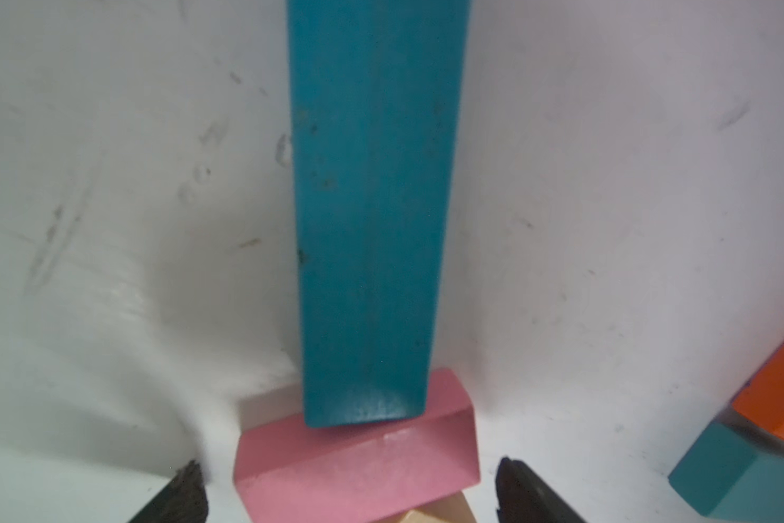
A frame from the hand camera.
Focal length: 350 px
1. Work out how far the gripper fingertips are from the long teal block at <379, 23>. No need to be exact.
Estimated at 10 cm.
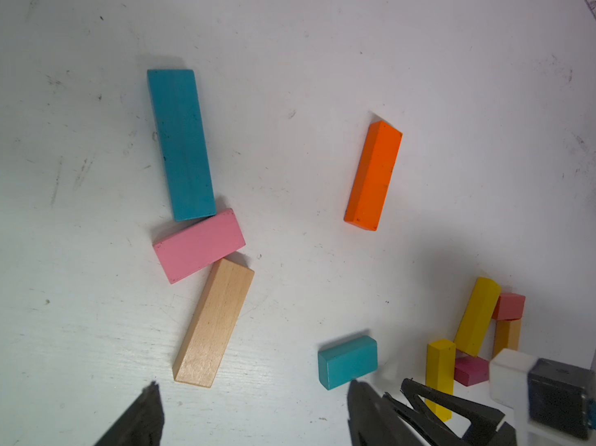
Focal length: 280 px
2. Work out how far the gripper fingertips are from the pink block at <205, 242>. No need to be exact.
Estimated at 12 cm.
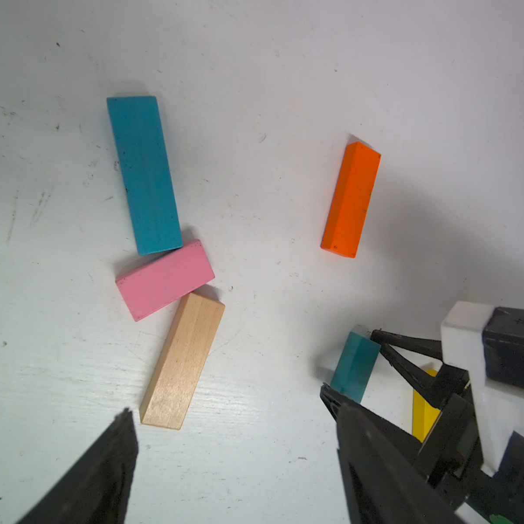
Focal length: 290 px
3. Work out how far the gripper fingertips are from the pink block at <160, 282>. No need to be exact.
Estimated at 12 cm.
